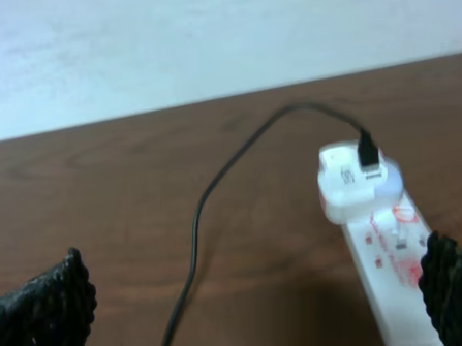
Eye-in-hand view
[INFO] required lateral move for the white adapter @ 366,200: right
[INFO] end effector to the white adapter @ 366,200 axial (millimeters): 165
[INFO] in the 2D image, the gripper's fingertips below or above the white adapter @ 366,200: below
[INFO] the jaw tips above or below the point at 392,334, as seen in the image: above
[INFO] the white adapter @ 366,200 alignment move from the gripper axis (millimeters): 97 right and 75 down
